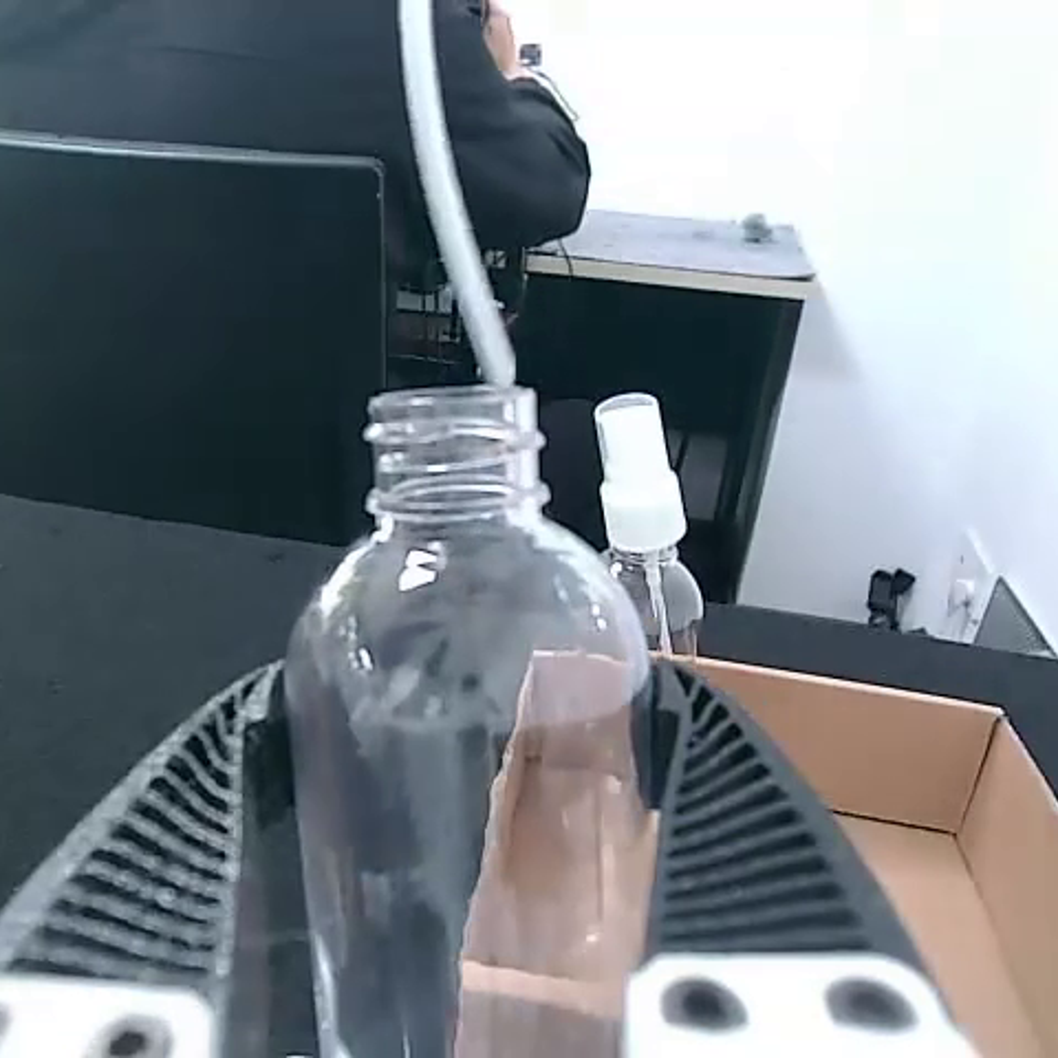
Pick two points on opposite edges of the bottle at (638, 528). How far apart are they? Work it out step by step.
Actual span ~ 2.3 cm
Edge pixels: (609, 535), (685, 519)
Apparent span = sqrt((685 - 609)**2 + (535 - 519)**2) = 78 px
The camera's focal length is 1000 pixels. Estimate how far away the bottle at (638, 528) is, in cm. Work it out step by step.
Depth = focal length * actual span / apparent span = 1000 * 2.3 / 78 = 29.5 cm
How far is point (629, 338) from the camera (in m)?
1.746
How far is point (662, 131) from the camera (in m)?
1.748
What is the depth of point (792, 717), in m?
0.346
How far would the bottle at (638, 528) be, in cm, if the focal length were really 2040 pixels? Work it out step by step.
Depth = focal length * actual span / apparent span = 2040 * 2.3 / 78 = 60.2 cm
